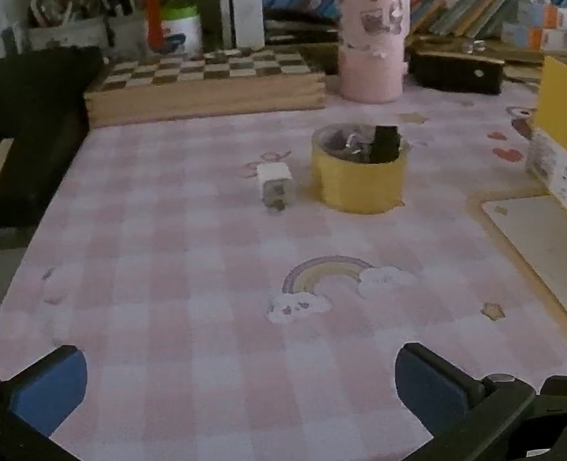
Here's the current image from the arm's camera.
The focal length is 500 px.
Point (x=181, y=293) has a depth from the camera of 0.323 metres.
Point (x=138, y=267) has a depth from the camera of 0.346 metres.
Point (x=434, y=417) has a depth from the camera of 0.113 metres.
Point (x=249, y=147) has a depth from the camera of 0.510 metres.
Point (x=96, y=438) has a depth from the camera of 0.227 metres.
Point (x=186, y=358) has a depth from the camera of 0.275 metres.
